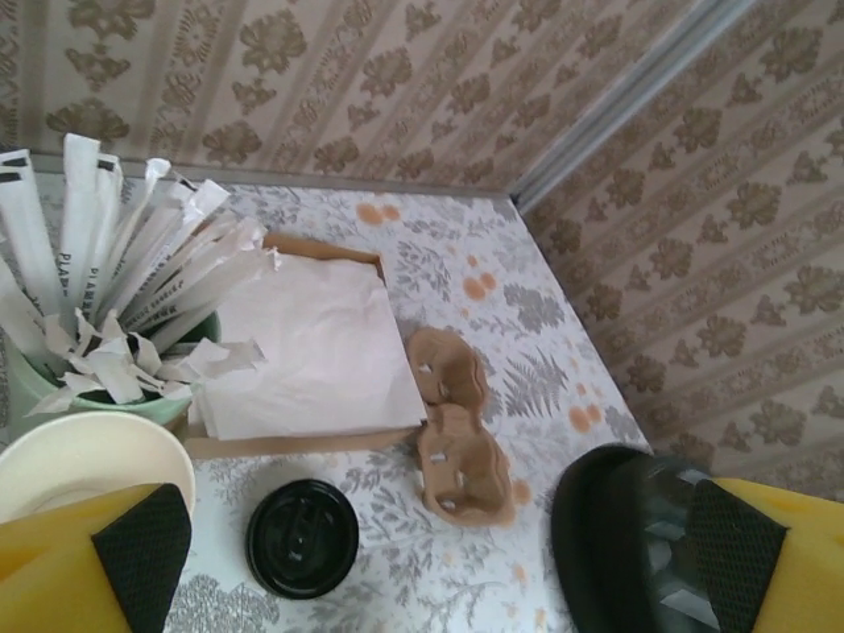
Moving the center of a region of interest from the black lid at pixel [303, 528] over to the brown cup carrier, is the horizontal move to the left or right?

Right.

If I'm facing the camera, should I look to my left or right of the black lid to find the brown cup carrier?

Left.

